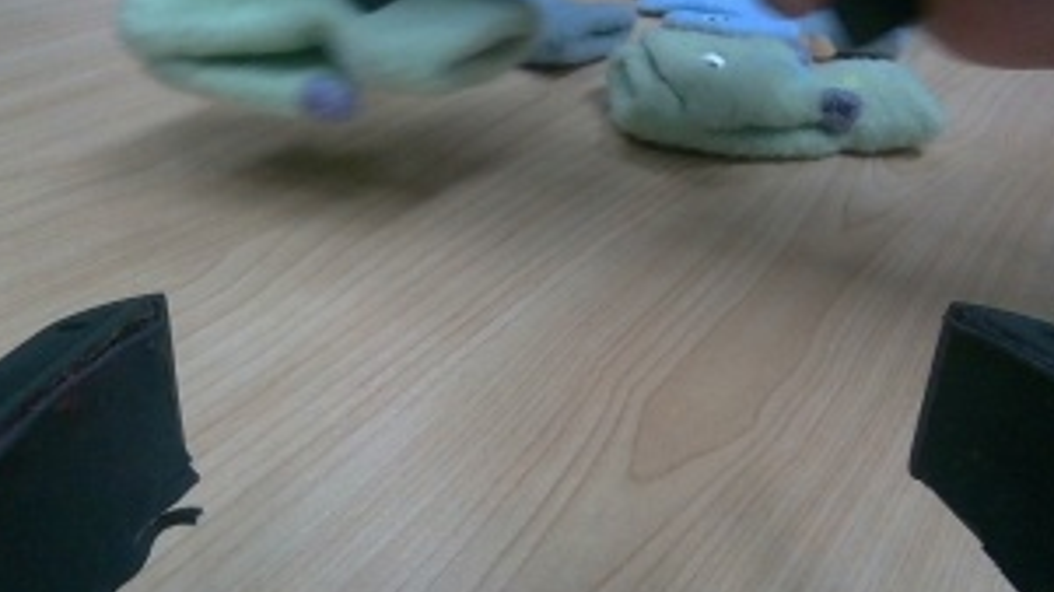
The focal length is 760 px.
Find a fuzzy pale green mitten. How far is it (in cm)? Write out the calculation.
Pixel: (719, 96)
Edge pixels: (612, 83), (939, 118)
Size in pixels = sqrt((939 - 612)**2 + (118 - 83)**2) = 329 px
Real size ~ 11.9 cm
Depth = focal length * real size / size in pixels = 760 * 11.9 / 329 = 27.5 cm
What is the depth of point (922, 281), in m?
0.217
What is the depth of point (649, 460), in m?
0.163
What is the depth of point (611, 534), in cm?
14.9
